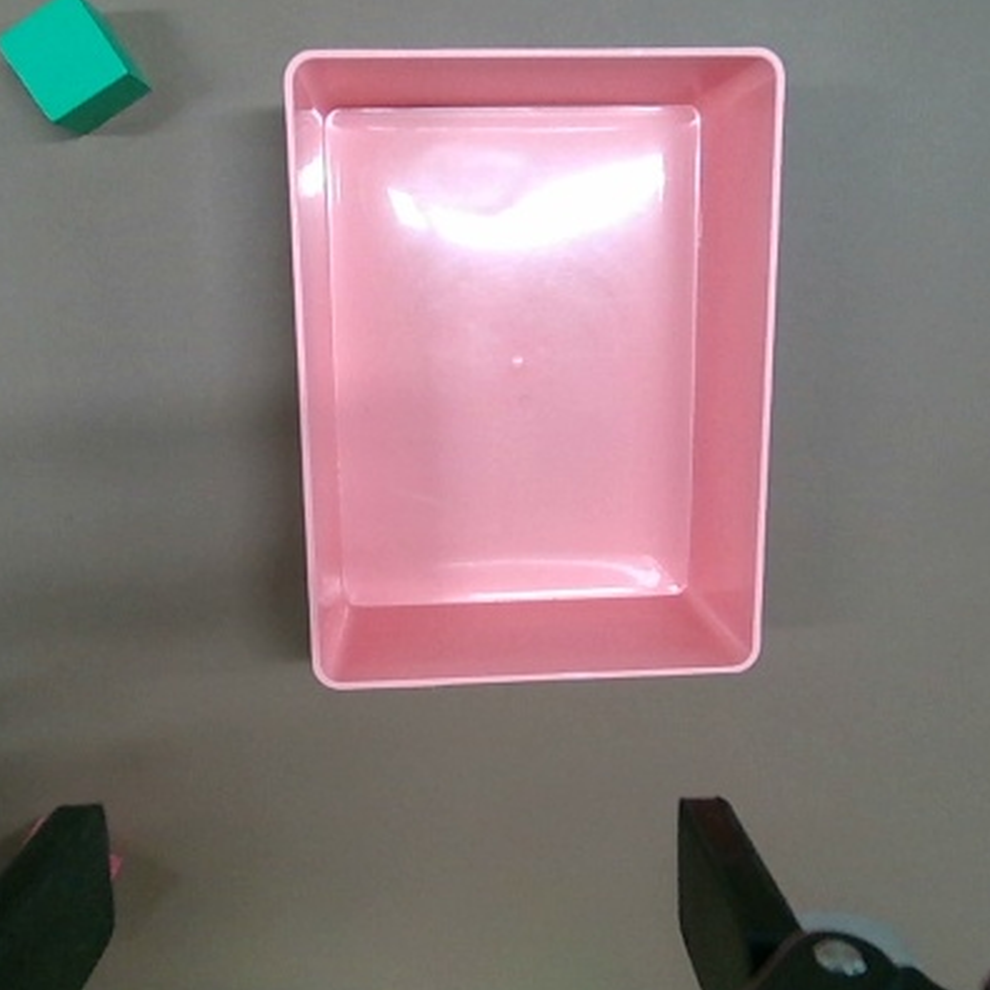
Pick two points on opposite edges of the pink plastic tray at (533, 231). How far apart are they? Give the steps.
Actual size ≈ 32.3 cm
Edge pixels: (535, 51), (535, 678)
Size in pixels = 678 − 51 = 627 px
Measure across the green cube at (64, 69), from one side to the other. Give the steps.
Actual size ≈ 5.3 cm
Edge pixels: (30, 94), (114, 35)
Size in pixels = √((114 − 30)² + (94 − 35)²) = 103 px
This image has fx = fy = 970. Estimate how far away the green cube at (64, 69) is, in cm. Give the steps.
Distance = focal length × actual size ÷ size in pixels = 970 × 5.3 ÷ 103 = 49.9 cm
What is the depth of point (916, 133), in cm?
56.7
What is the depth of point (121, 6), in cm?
53.1
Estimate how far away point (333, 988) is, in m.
0.663
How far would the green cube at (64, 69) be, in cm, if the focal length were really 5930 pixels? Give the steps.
Distance = focal length × actual size ÷ size in pixels = 5930 × 5.3 ÷ 103 = 305.1 cm
